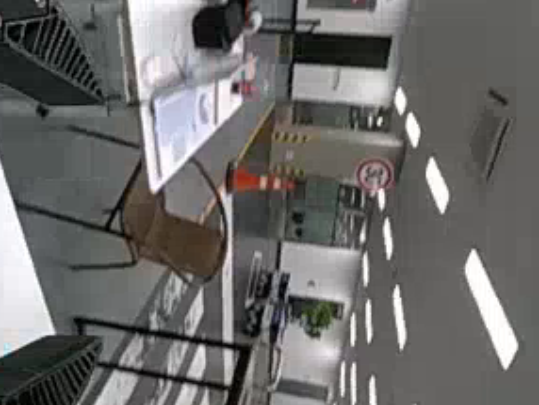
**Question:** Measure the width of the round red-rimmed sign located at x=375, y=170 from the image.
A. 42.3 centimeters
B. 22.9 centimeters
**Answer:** A. 42.3 centimeters

